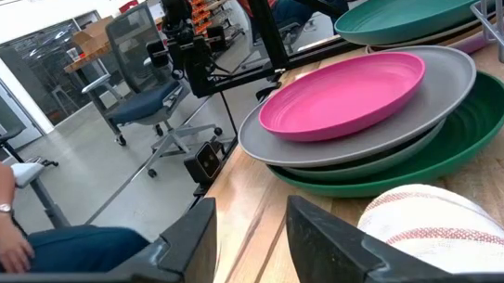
the grey plate at (x=390, y=130) from gripper fingertips:
24.0 cm.
